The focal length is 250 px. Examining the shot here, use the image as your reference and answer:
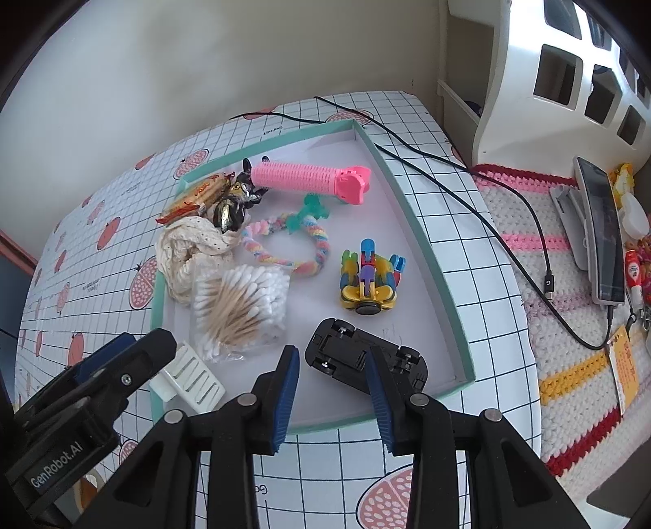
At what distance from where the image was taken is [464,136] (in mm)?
325

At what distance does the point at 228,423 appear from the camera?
0.064 meters

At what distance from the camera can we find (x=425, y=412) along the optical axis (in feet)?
0.230

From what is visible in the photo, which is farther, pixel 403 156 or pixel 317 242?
pixel 403 156

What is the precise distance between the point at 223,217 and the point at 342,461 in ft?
0.686

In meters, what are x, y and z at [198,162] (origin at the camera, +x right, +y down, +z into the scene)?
(-0.212, -0.200, 0.325)

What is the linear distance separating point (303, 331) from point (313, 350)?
34 millimetres

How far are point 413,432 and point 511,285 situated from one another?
0.558 feet

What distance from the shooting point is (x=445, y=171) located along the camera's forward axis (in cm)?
23.1

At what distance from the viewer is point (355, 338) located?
0.149m

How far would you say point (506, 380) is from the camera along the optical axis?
14.3 centimetres

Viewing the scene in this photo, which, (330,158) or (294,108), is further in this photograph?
(294,108)

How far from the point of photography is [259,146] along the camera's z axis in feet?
0.848

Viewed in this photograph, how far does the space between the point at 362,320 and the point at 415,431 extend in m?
0.114

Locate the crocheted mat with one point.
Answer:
(570, 366)

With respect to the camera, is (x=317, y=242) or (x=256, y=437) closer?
(x=256, y=437)

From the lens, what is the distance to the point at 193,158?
33.4 cm

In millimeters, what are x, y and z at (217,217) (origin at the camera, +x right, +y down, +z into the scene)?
(-98, -60, 195)
